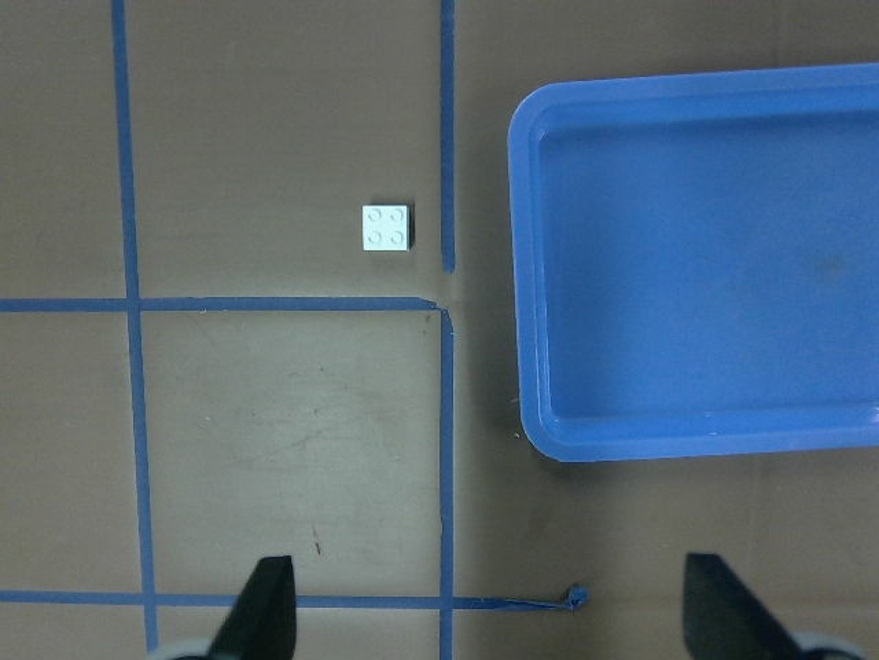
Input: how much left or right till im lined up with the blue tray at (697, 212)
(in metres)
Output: 0.174 metres right
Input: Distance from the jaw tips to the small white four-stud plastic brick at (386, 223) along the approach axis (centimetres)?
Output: 32.2 centimetres
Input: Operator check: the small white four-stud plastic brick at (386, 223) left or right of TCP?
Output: left
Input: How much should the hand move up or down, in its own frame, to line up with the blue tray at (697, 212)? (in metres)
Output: 0.112 metres up
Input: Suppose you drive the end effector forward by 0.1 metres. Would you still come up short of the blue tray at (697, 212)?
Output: yes
